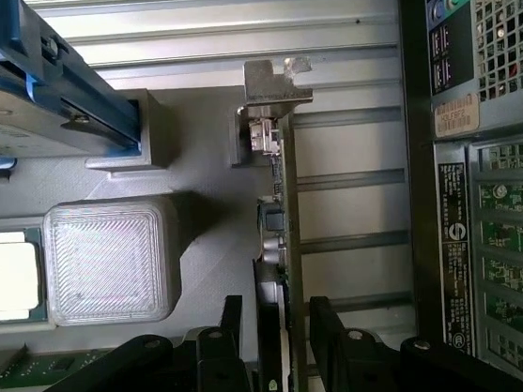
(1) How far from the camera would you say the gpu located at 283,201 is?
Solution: 15 cm
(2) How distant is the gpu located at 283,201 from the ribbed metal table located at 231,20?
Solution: 14 cm
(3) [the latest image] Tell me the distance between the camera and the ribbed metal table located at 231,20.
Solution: 23 cm
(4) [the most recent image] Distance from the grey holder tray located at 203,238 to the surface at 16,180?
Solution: 12 cm
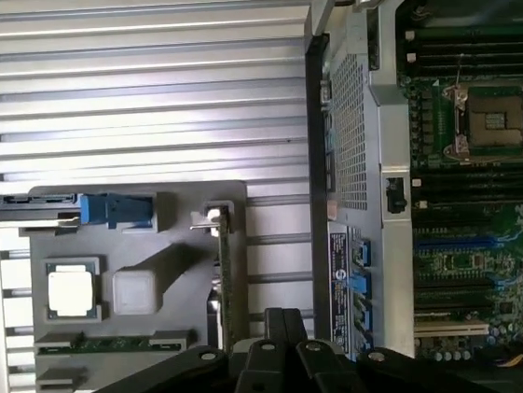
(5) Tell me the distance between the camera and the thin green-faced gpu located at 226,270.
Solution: 30 cm
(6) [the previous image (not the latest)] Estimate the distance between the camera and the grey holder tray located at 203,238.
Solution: 22 cm
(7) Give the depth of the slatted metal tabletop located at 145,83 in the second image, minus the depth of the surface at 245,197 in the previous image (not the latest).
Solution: 15 cm
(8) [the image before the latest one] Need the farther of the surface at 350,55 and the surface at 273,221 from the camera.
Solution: The surface at 350,55
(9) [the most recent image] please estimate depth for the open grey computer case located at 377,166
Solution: 21 cm
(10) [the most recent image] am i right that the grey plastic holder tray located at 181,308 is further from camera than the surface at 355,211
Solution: Yes
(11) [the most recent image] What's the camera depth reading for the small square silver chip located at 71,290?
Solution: 35 cm
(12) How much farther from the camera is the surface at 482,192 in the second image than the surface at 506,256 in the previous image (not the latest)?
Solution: 16 cm
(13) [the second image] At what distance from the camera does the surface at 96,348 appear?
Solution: 34 cm
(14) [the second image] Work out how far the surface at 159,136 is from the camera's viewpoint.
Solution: 37 cm
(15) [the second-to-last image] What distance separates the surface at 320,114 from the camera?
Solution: 23 cm
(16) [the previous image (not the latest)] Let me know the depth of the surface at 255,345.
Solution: 22 cm
